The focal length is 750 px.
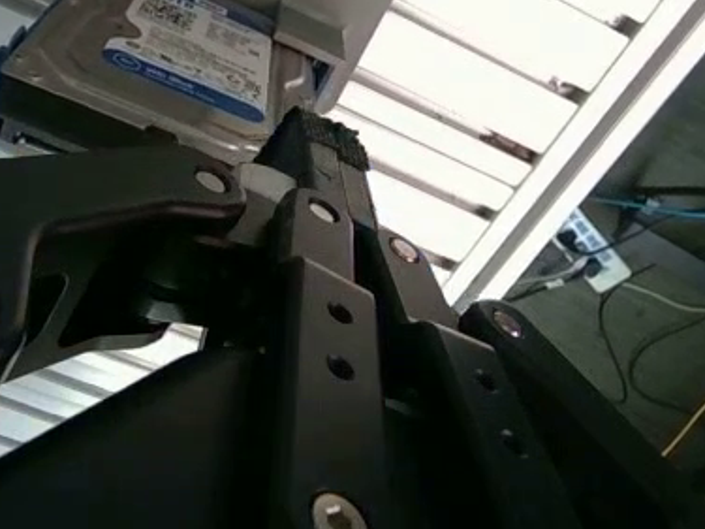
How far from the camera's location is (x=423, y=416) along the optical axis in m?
0.098

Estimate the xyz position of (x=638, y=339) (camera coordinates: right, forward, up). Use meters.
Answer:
(0.588, 1.638, -0.152)

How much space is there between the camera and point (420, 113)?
388 millimetres

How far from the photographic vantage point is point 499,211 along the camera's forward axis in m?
0.430

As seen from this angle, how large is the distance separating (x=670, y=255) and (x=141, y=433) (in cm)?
151.6

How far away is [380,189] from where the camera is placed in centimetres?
41.5

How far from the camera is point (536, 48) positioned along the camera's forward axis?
37.1 centimetres

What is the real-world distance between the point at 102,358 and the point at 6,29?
223 millimetres

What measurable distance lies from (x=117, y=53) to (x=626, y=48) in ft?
0.839

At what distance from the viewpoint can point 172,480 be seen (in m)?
0.069

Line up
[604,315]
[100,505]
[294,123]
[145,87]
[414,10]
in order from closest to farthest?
[100,505] → [294,123] → [145,87] → [414,10] → [604,315]

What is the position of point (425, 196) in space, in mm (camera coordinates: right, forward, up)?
(40, 419, 38)

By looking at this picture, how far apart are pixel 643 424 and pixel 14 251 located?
1879 millimetres

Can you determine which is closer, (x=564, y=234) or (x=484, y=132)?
(x=484, y=132)

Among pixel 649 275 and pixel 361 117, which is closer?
pixel 361 117

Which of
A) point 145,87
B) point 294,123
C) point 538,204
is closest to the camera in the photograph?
point 294,123

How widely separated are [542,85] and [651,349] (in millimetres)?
1396

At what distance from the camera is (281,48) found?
0.315 metres

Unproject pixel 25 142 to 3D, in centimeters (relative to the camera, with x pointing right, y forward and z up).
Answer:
(-10.0, 21.6, 3.7)

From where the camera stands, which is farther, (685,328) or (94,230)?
(685,328)

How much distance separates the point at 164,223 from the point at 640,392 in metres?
1.774

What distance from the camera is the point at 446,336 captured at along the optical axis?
103mm

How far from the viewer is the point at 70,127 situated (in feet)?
0.697
